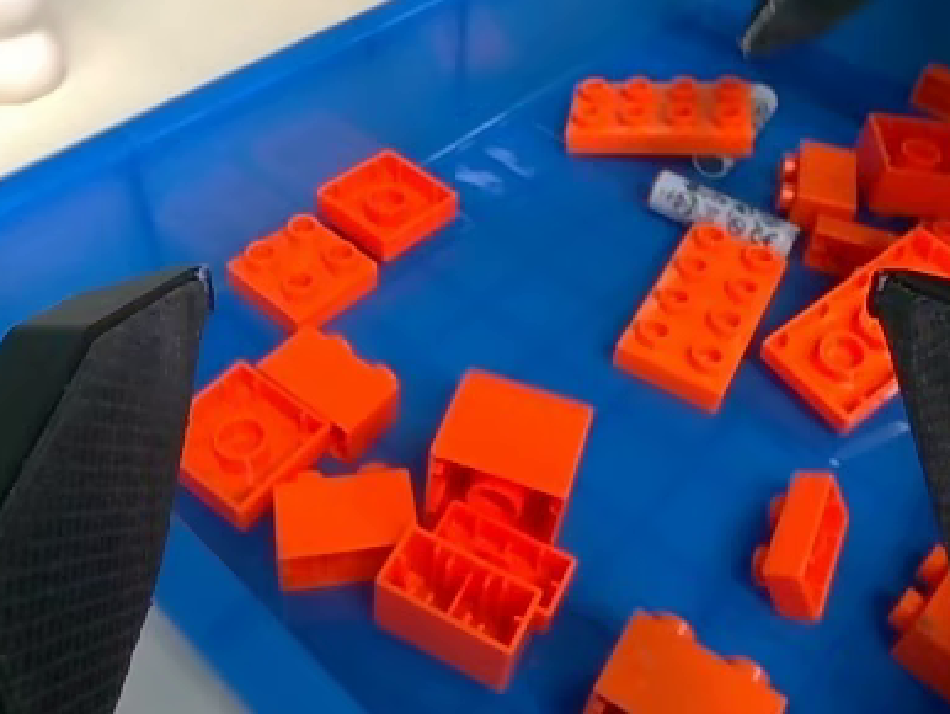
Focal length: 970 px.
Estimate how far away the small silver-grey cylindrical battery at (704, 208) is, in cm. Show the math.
True span ~ 4.5 cm
Endpoints: (654, 187), (792, 246)
Span in the image = sqrt((792 - 654)**2 + (246 - 187)**2) = 150 px
Depth = focal length * true span / span in the image = 970 * 4.5 / 150 = 29.1 cm
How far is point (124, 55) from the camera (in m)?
0.36
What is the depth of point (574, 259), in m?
0.29
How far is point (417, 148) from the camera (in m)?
0.31
